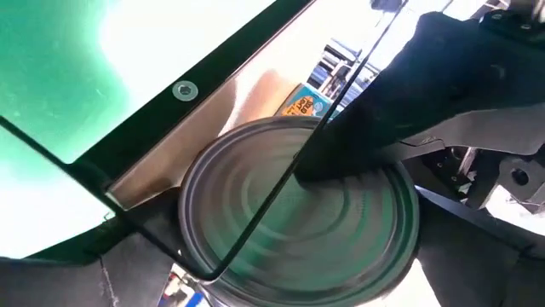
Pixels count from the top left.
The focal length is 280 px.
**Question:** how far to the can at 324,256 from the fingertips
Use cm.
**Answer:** Approximately 2.7 centimetres.

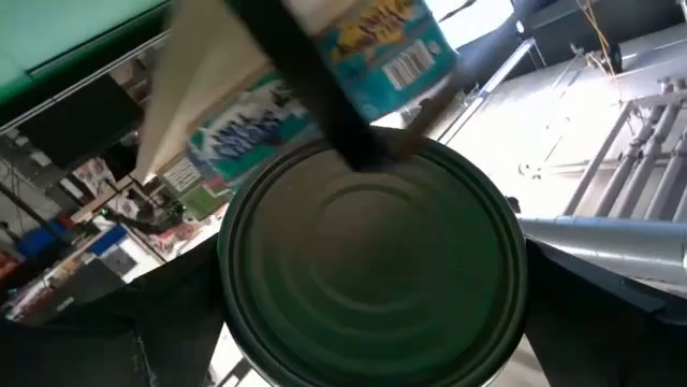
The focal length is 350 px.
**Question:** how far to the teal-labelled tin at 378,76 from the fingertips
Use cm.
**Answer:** Approximately 13.4 centimetres.

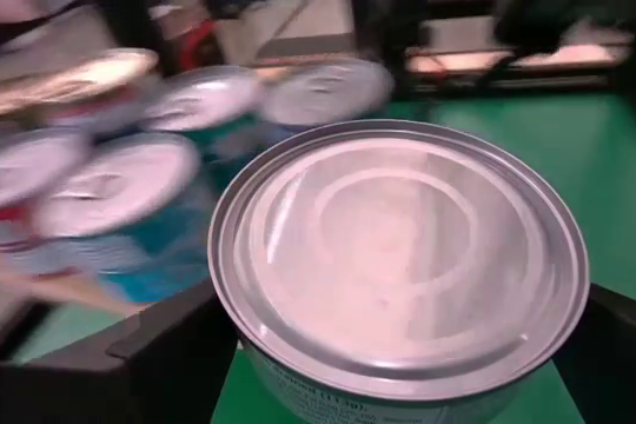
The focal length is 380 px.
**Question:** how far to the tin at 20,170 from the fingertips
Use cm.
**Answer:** Approximately 25.9 centimetres.

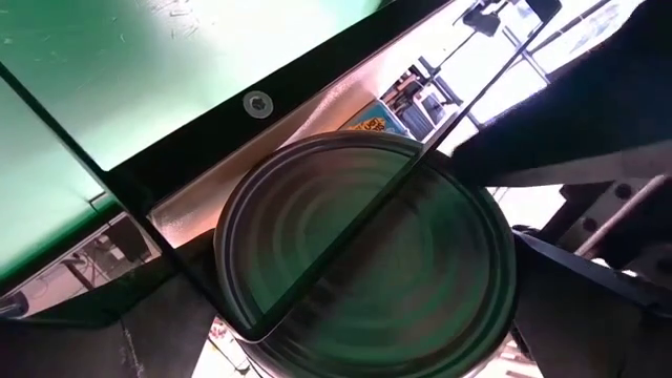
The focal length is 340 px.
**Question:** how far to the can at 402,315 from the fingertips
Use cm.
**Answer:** Approximately 2.9 centimetres.

